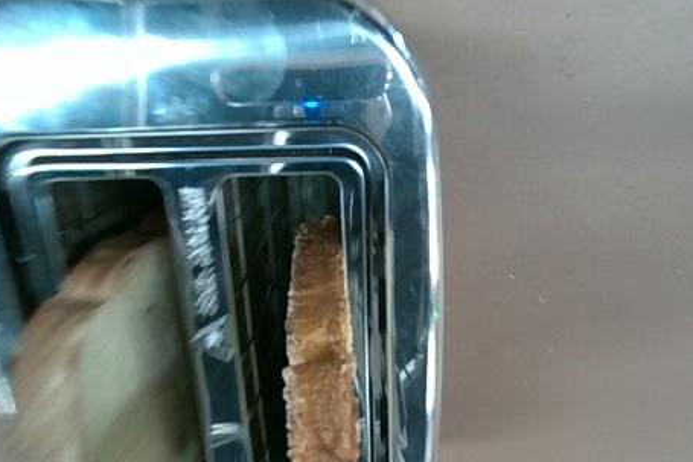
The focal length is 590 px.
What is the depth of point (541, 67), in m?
0.337
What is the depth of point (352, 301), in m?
0.186
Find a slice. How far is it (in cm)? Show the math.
Location: (325, 397)
Opposite edges: (285, 394), (354, 391)
Size in pixels = √((354 − 285)² + (394 − 391)²) = 69 px
Actual size ≈ 1.5 cm
Depth = focal length × actual size / size in pixels = 590 × 1.5 / 69 = 12.8 cm
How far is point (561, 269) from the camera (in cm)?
38.7
